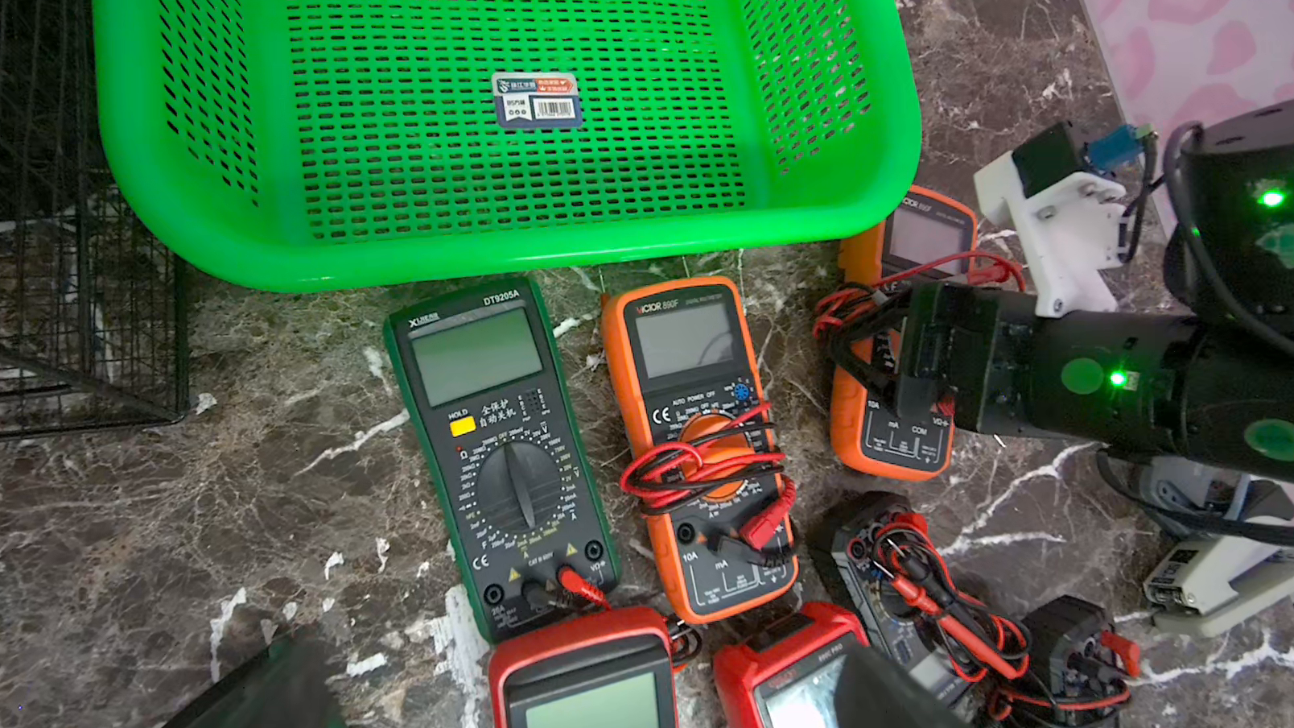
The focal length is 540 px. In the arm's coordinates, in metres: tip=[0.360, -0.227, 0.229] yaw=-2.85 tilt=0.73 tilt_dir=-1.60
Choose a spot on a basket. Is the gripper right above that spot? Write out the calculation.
Basket: at (494, 256)
Where the gripper would land: (478, 559)
Offset right in the picture ≈ -0.005 m (as if seen from straight overhead; perspective puts the point's pixel right of the landing spot)
Offset up in the picture ≈ 0.119 m
Picture right, in the arm's axes = (cos(yaw), sin(yaw)) = (cos(-2.85), sin(-2.85)) = (-0.958, -0.287)
Picture up, in the arm's axes = (-sin(yaw), cos(yaw)) = (0.287, -0.958)
Move = offset right × picture right + offset up × picture up = -0.005 × (-0.958, -0.287) + 0.119 × (0.287, -0.958) = (0.039, -0.113) m
Target = tip + move = (0.360, -0.227) + (0.039, -0.113) = (0.399, -0.340) m
Length of the move = √(0.039² + (-0.113)²) = 0.120 m
Lined up (within 0.02 m)? 0.120 ≥ 0.02, so no
